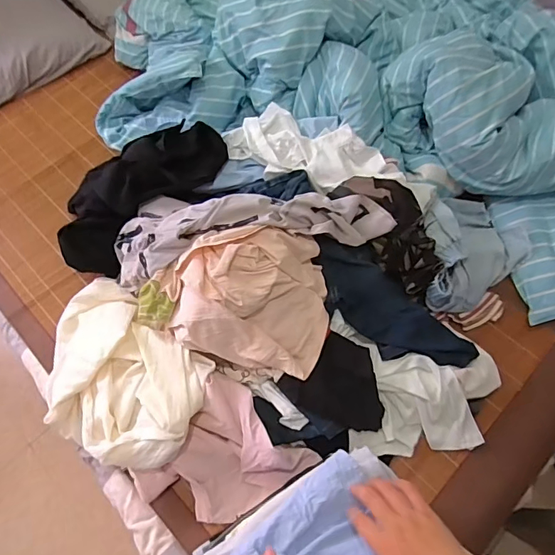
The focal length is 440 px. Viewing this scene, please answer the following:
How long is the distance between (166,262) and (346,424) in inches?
16.19

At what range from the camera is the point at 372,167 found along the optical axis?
0.899 metres

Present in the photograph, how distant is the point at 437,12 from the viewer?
1097 mm

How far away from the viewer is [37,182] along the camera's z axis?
1.087m

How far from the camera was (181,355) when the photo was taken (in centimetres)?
74.1

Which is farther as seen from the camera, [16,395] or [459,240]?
[16,395]

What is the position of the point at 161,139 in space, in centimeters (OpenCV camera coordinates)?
(-24.3, -28.7, 91.6)

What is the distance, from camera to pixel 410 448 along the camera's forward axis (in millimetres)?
775

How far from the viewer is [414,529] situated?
1.441 ft

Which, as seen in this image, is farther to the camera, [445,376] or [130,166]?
[130,166]

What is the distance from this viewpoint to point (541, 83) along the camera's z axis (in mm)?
982

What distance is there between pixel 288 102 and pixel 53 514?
3.848 ft

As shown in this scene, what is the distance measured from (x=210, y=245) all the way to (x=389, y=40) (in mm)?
700

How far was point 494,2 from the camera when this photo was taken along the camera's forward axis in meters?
1.079

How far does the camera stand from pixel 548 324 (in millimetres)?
859

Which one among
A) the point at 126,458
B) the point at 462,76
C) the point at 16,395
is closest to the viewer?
the point at 126,458

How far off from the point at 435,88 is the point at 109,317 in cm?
76.5

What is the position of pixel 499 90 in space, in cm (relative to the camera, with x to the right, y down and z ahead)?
(42.7, -36.1, 84.6)

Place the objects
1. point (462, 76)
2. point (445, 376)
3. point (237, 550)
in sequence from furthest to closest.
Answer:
point (462, 76)
point (445, 376)
point (237, 550)

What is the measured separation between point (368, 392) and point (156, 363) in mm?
364

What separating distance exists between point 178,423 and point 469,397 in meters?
0.498

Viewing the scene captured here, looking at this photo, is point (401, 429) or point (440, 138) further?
point (440, 138)

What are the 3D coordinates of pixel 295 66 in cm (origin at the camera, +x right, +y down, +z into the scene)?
(4.0, -46.0, 95.8)
